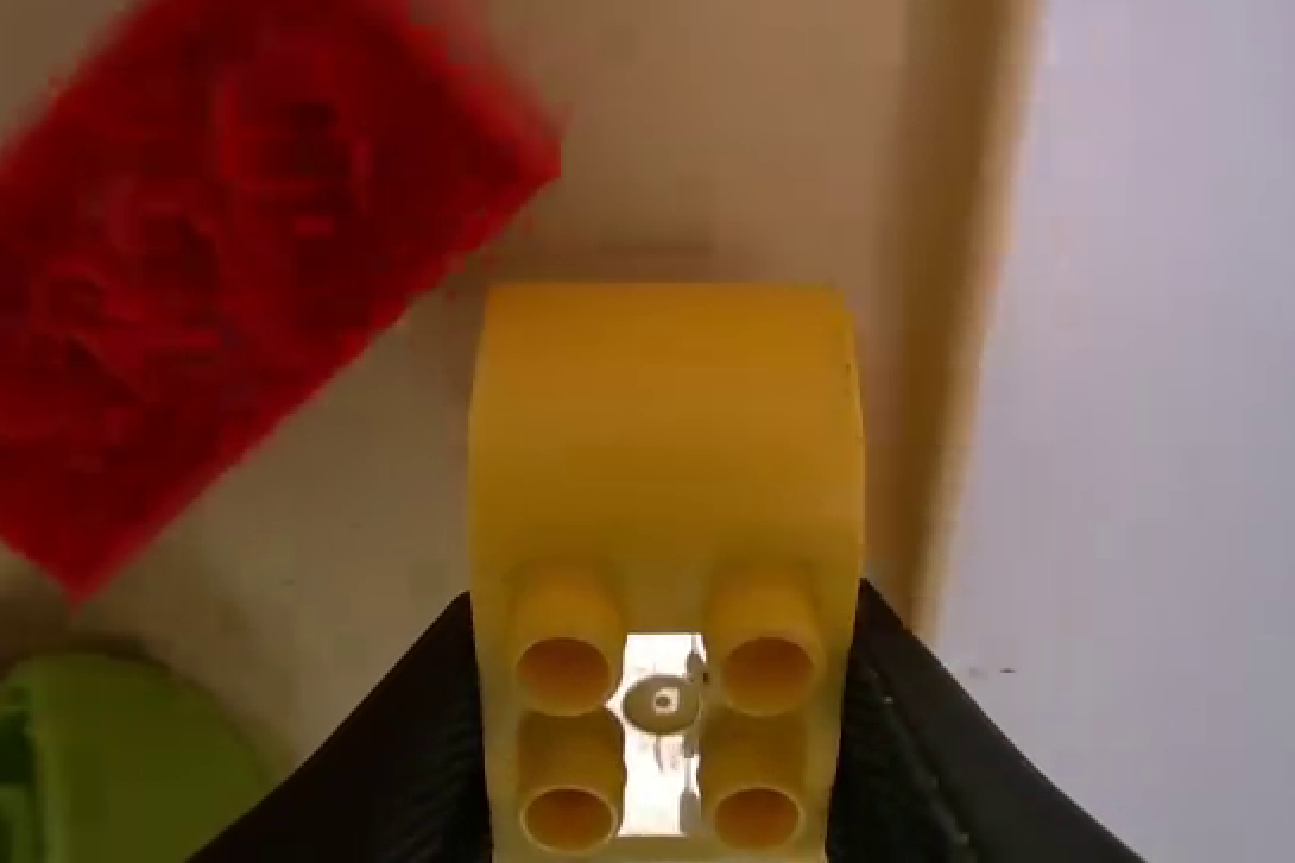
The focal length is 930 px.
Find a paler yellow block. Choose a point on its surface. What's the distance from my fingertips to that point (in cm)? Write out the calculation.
Where the fingertips would meet: at (662, 638), depth: about 9.5 cm
Paler yellow block: at (666, 452), depth: about 7.5 cm
Forward = object depth - fingertip depth = 7.5 - 9.5 = -2.0 cm
Right of the fingertips: about 0.0 cm
Down from the fingertips: about -2.2 cm
Total distance = sqrt(forward^2 + right^2 + down^2) = sqrt((-2.0)^2 + 0.0^2 + (-2.2)^2) = 3.0 cm
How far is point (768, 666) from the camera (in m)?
0.075
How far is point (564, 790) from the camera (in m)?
0.081
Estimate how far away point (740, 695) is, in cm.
7.4
